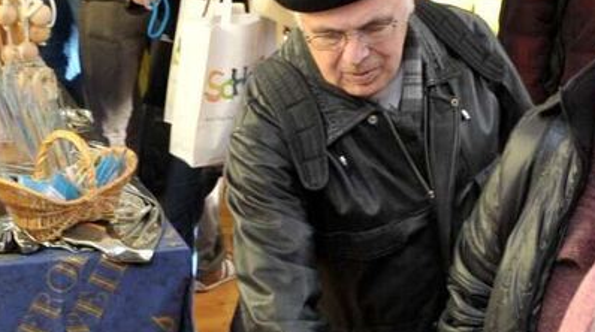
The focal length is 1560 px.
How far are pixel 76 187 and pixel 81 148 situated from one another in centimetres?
10

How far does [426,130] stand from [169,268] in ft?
3.24

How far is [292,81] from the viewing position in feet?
8.61

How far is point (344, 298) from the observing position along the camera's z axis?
270 cm

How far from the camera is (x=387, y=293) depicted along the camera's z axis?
2.67 meters

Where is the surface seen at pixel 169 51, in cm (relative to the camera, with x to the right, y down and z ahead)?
(-36, -32, 438)

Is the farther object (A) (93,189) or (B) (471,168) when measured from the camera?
(A) (93,189)

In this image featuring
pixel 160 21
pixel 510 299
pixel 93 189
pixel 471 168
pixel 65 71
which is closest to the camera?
pixel 510 299

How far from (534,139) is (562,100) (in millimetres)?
77

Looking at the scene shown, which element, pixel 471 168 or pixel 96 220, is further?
pixel 96 220

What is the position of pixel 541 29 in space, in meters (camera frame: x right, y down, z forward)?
(0.64, -0.36, 4.07)

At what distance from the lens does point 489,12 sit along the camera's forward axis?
538 cm

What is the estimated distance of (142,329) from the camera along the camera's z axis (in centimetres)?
348

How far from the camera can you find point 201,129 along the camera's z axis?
3.65 meters

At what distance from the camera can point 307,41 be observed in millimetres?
2607

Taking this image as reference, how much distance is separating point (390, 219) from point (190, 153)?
3.75 feet

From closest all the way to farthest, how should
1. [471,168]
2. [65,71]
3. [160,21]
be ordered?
1. [471,168]
2. [160,21]
3. [65,71]

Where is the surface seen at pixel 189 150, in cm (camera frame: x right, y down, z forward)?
(-26, -4, 369)

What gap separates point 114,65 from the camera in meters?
4.77

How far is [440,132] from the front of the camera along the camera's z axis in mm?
2659

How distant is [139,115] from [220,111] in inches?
39.3

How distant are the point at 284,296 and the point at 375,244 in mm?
217

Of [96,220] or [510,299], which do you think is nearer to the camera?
[510,299]
